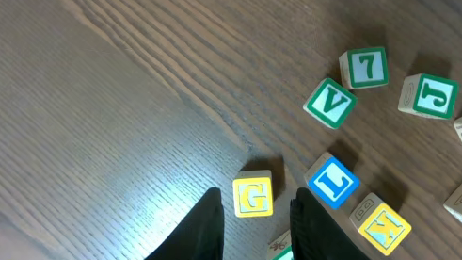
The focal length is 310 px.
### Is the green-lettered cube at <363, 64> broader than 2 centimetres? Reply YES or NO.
YES.

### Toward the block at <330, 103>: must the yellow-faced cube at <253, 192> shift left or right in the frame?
Right.

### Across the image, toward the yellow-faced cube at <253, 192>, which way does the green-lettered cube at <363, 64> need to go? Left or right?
Left.

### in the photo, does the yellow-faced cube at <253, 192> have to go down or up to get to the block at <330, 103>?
Up.

